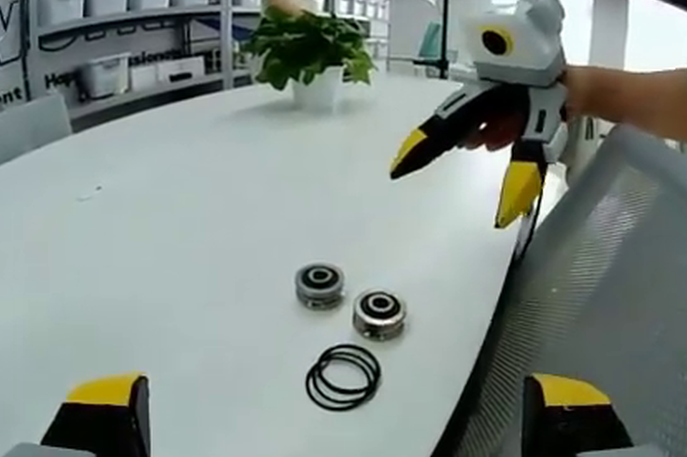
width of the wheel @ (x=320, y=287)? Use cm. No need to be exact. 4 centimetres
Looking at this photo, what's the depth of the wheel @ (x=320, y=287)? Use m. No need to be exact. 0.29 metres
